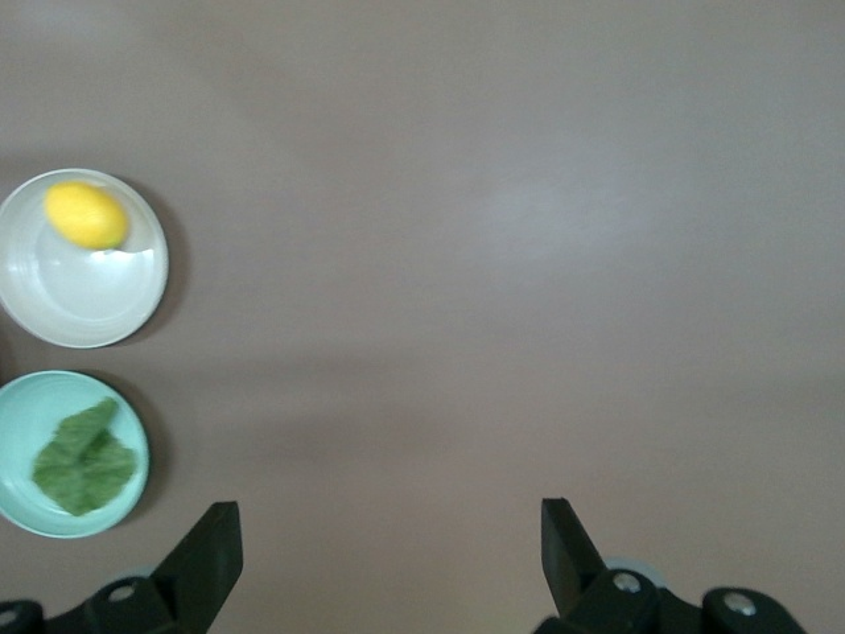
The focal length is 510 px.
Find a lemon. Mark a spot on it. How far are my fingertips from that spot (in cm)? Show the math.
Where the fingertips would meet: at (392, 505), depth ~ 16.4 cm
Lemon: at (86, 215), depth ~ 51.0 cm
Forward = object depth - fingertip depth = 51.0 - 16.4 = 34.6 cm
Right of the fingertips ~ -33.1 cm
Down from the fingertips ~ -16.4 cm
Distance = sqrt(forward**2 + right**2 + down**2) = sqrt(34.6**2 + (-33.1)**2 + (-16.4)**2) = 50.6 cm
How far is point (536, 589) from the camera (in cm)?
61.4
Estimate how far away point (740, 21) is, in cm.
54.6
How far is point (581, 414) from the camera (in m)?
0.592
